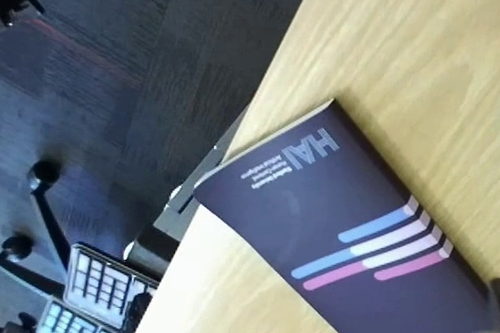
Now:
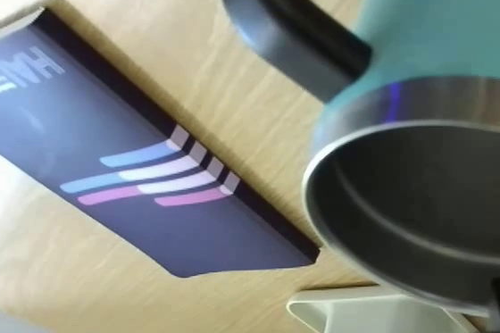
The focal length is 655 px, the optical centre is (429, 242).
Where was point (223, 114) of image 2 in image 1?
[453, 179]
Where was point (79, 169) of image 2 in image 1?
[315, 249]
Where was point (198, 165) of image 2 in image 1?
[425, 229]
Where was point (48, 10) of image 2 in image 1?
[336, 100]
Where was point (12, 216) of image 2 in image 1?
[226, 321]
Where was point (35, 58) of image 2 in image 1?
[319, 139]
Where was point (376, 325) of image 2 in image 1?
out of view
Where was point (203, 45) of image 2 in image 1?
[453, 113]
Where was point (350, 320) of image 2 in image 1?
out of view
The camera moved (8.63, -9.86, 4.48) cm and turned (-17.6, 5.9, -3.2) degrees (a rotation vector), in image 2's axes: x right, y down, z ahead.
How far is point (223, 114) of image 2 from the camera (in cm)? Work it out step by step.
Same point in image 1: (453, 179)
Lens distortion: small
Without the rotation = (453, 179) rotated by (17.6, -5.9, 3.2) degrees = (394, -38)
Shift in x = 394 − 223 = 171 px
Pixels from centre = 394 − 429 = -35 px
Depth = (focal length × move right − pixels from centre × move ahead) ÷ shift = (655 × 8.63 − (-35) × 4.48) ÷ 171 = (5652.65 − (-156.8)) ÷ 171 = 5809.45 ÷ 171 = 34.0 cm
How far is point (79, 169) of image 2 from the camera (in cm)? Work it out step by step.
Same point in image 1: (315, 249)
Lens distortion: small
Without the rotation = (315, 249) rotated by (17.6, -5.9, 3.2) degrees = (242, 30)
Shift in x = 242 − 79 = 163 px
Pixels from centre = 242 − 429 = -187 px
Depth = (focal length × move right − pixels from centre × move ahead) ÷ shift = (655 × 8.63 − (-187) × 4.48) ÷ 163 = (5652.65 − (-837.76)) ÷ 163 = 6490.41 ÷ 163 = 39.8 cm
